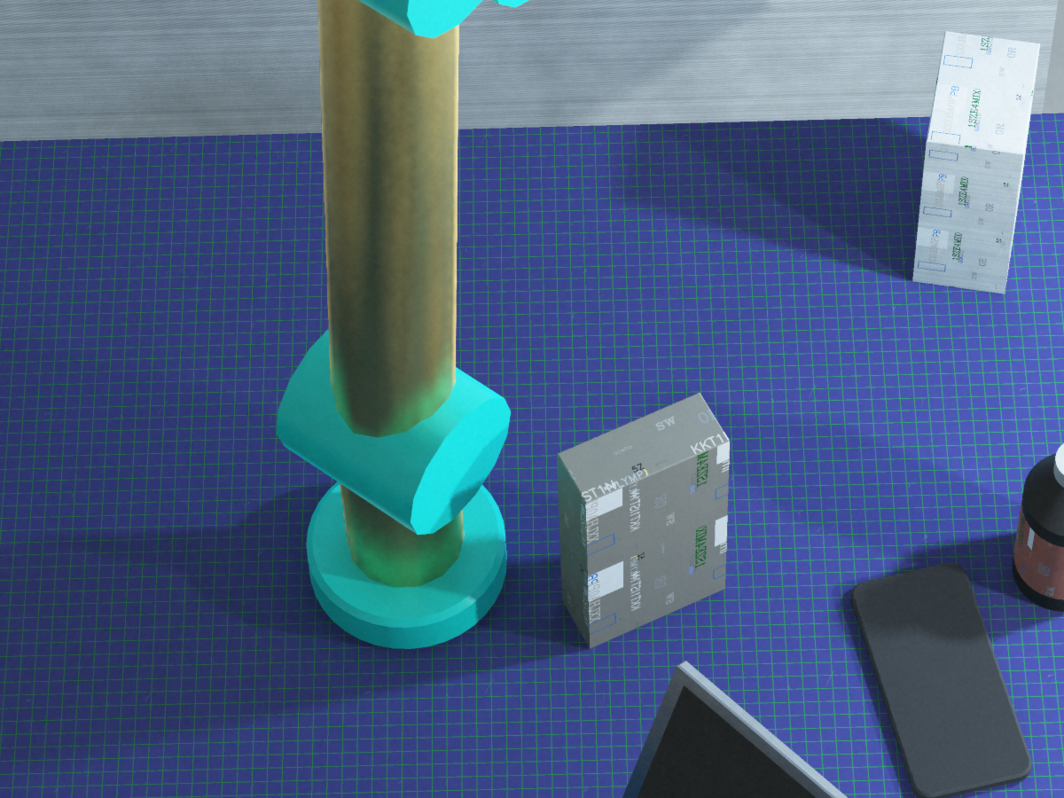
the box seen at (974, 161) width: 0.06 m
viewer distance to the box seen at (974, 161): 2.44 m
viewer distance to the phone: 2.40 m
